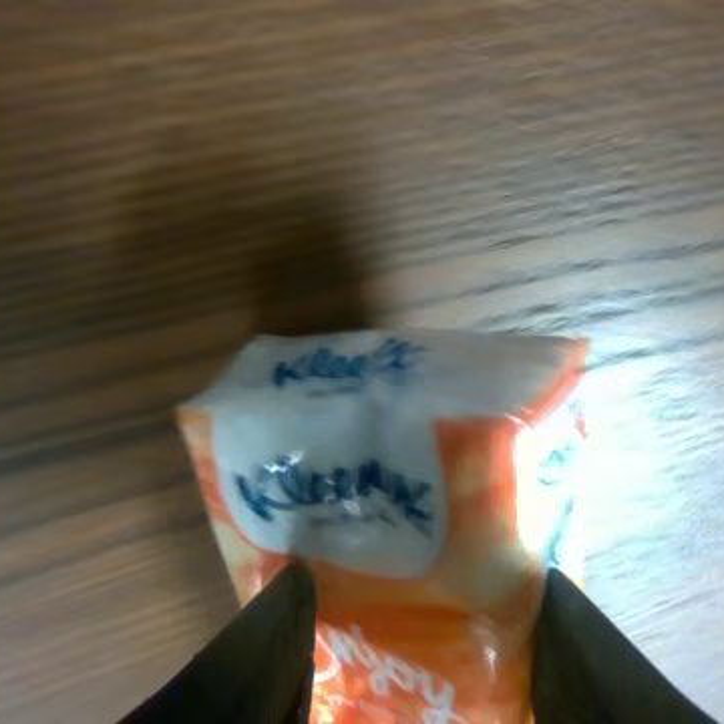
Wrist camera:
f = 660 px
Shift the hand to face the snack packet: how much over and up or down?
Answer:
0.3 cm to the left, 3.0 cm up
